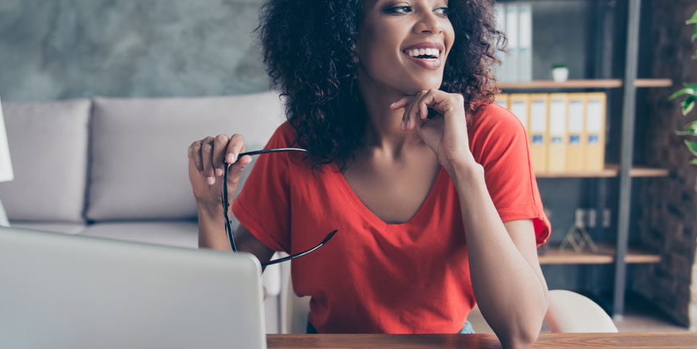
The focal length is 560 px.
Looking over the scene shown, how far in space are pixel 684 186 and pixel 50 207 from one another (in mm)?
2726

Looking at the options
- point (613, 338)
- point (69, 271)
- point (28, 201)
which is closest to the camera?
point (69, 271)

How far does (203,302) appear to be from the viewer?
0.43 meters

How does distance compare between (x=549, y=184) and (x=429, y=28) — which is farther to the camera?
(x=549, y=184)

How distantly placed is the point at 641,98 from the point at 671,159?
0.34 m

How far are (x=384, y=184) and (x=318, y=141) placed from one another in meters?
0.16

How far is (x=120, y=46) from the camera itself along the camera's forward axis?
108 inches

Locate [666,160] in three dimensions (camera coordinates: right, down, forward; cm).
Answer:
(140, -6, 253)

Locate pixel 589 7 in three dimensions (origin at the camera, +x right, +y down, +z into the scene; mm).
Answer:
(1130, -789, 2646)

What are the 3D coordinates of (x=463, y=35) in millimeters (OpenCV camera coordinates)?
(248, -302, 1210)

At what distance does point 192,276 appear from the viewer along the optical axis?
426 mm

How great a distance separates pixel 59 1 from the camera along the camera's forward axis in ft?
8.85

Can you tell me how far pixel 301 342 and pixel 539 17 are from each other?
7.64 ft

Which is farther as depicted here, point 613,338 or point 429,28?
point 429,28

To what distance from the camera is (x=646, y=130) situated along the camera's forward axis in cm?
267

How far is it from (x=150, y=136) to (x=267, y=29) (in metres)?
1.38

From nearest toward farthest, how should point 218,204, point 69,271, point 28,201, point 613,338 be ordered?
point 69,271, point 613,338, point 218,204, point 28,201

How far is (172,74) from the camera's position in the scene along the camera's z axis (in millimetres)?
2781

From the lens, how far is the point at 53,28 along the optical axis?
8.92 feet

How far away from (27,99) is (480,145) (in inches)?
103

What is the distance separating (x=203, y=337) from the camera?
1.43 ft

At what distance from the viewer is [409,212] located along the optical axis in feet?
3.34
